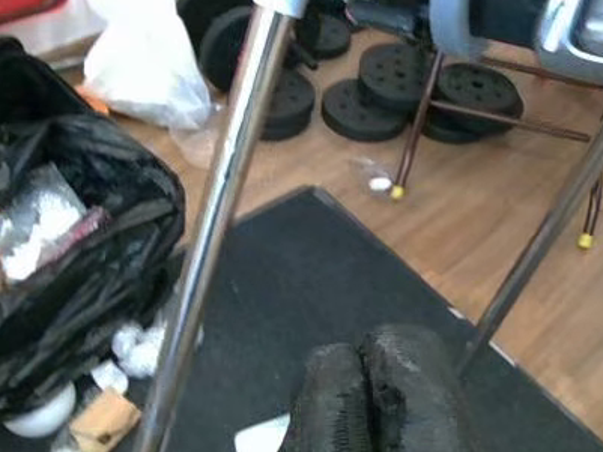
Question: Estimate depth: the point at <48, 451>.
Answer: Its depth is about 85.6 cm.

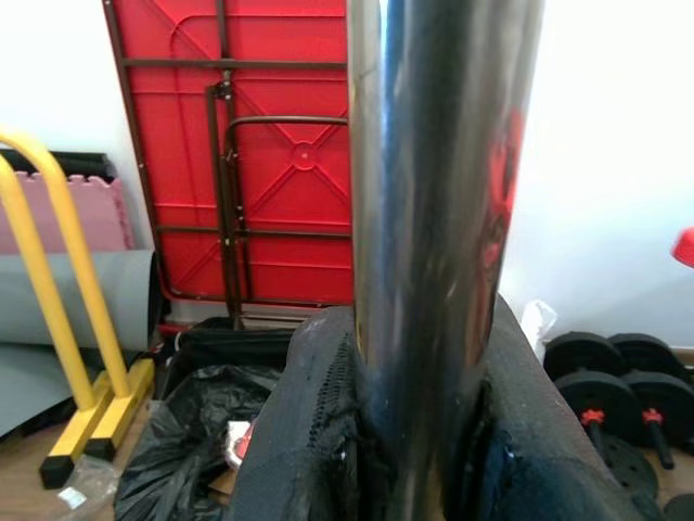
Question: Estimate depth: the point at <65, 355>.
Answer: Its depth is about 100.7 cm.

